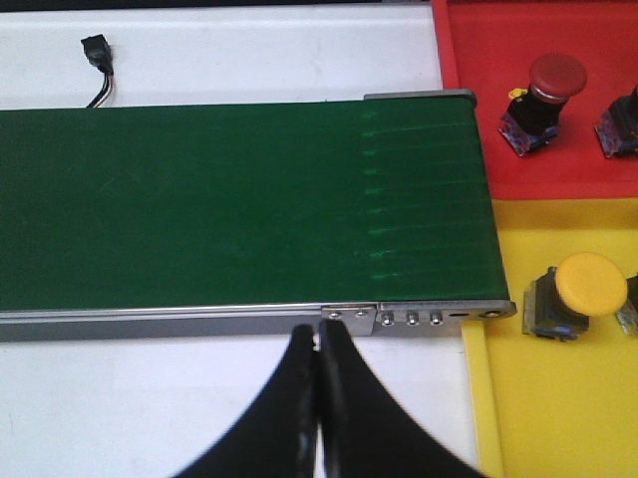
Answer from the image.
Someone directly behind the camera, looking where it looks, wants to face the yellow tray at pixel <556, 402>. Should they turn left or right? right
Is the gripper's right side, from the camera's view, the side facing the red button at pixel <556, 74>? yes
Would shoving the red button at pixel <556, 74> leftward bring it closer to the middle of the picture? yes
